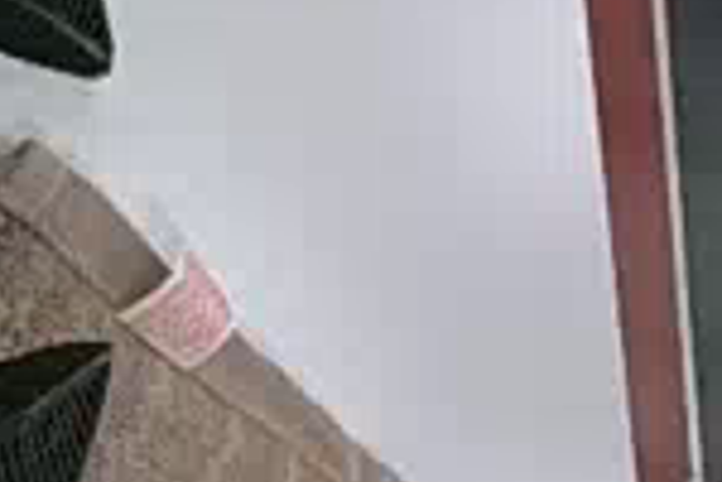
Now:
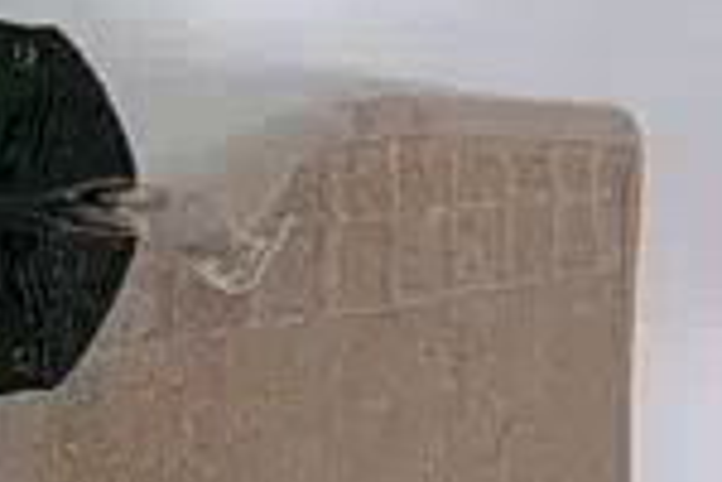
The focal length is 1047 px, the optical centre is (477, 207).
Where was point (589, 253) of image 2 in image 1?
out of view
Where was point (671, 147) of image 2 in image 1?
out of view
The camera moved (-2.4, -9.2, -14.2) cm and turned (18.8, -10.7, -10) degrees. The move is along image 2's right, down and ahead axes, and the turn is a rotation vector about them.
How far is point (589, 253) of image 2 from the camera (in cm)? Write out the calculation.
Same point in image 1: out of view, so can't triangulate
Depth by eye ≈ 44.2 cm
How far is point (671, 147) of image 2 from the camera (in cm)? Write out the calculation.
Same point in image 1: out of view, so can't triangulate
Depth by eye ≈ 50.2 cm
